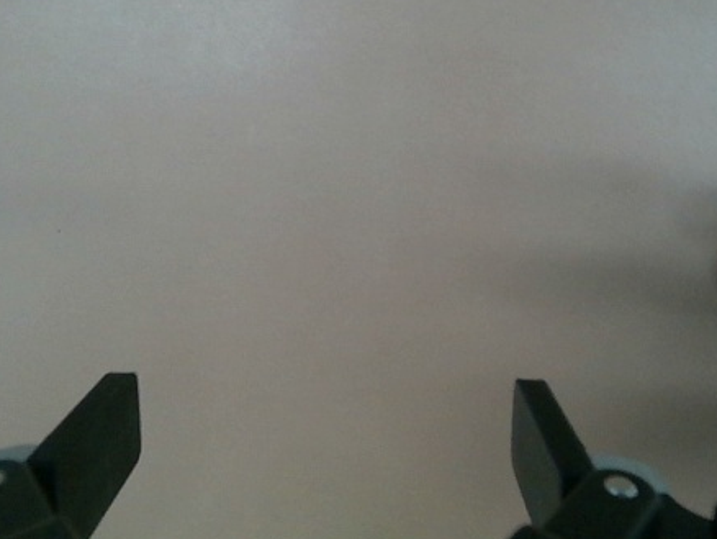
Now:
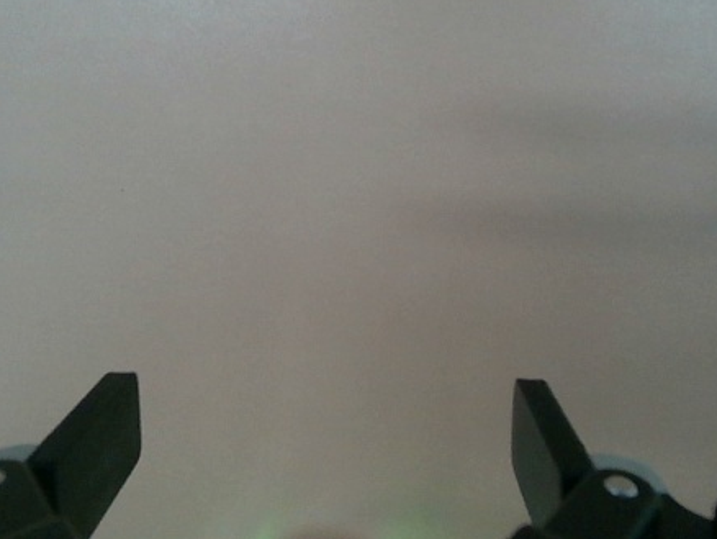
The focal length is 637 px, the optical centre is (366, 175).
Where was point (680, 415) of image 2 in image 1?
hidden
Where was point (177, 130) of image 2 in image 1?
[114, 176]
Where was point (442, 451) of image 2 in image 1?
[361, 518]
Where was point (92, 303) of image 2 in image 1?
[21, 342]
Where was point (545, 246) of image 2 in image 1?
[470, 313]
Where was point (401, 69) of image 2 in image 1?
[332, 129]
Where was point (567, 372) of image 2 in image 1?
[490, 445]
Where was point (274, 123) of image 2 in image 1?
[206, 175]
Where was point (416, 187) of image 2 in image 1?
[342, 246]
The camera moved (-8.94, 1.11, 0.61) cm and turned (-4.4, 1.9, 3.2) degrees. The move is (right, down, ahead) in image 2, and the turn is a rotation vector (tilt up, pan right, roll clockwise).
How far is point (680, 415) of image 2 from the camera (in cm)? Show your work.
In image 1: hidden, so can't triangulate
Depth ~ 65.2 cm
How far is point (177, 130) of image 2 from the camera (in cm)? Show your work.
In image 1: (114, 176)
Lens distortion: small
Without the rotation = (114, 176) rotated by (4.4, -1.9, -3.2) degrees = (88, 142)
Shift in x = 88 - 177 = -89 px
Pixels from centre = 88 - 366 = -278 px
Depth = (focal length * move right - pixels from centre * move ahead) / shift = (637 * (-8.94) - (-278) * 0.61) / (-89) = (-5694.78 - (-169.58)) / (-89) = -5525.2 / (-89) = 62.1 cm
